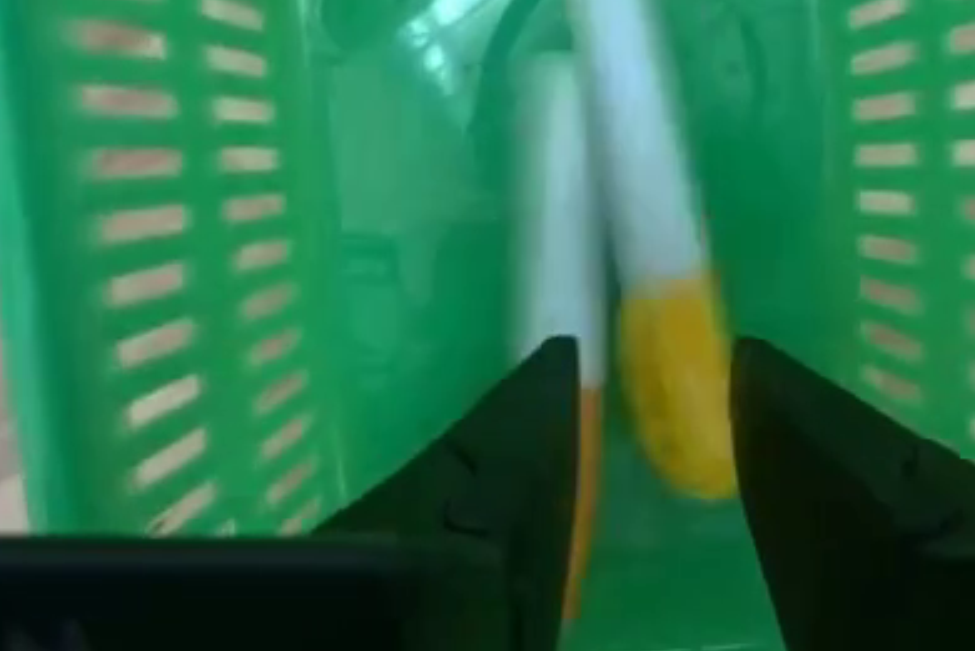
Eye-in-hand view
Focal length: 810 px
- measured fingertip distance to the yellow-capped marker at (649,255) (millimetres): 17
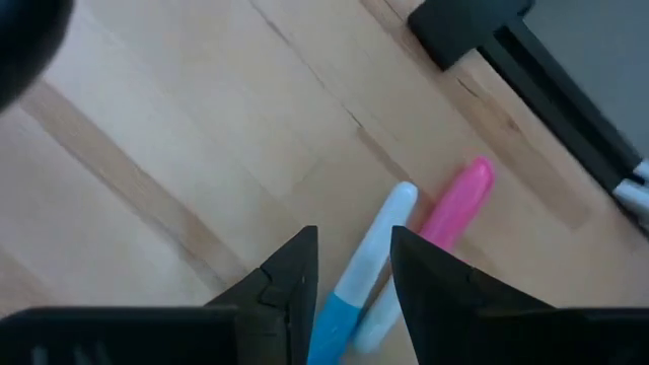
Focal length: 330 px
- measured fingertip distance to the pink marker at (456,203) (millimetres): 50
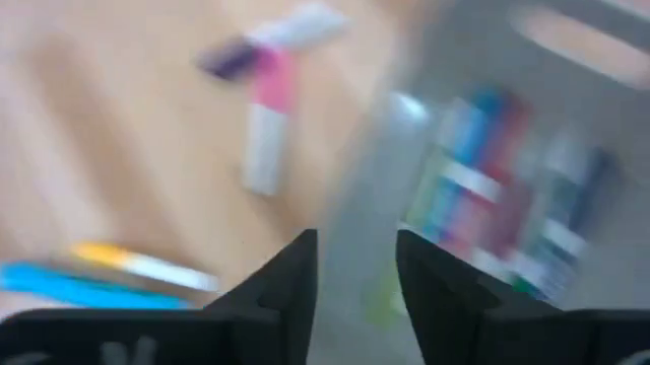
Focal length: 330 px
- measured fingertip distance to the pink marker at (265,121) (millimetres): 124
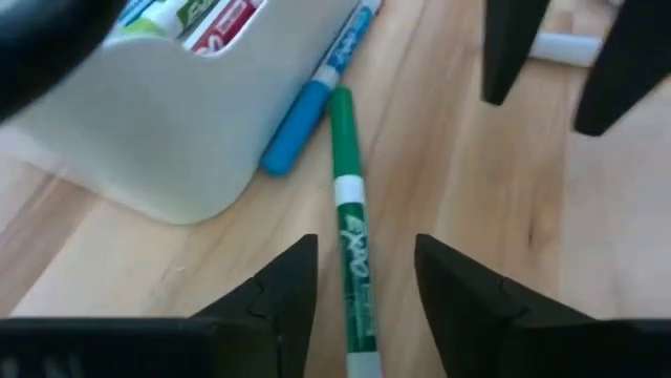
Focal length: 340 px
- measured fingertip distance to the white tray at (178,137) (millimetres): 66
